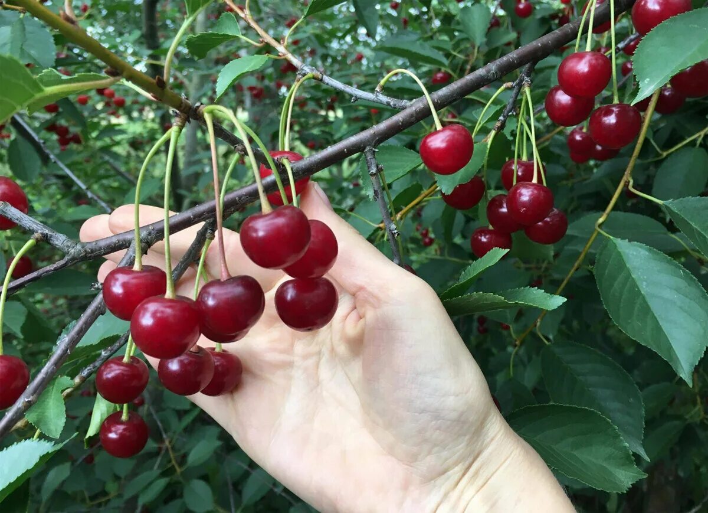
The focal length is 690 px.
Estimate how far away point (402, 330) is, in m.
0.27
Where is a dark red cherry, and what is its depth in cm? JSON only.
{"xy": [166, 326], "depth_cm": 20.1}
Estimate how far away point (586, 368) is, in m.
0.32
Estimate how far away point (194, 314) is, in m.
0.21
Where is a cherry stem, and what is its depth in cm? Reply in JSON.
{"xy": [216, 196], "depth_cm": 20.5}
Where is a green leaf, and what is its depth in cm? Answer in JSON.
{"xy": [577, 444], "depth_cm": 27.3}
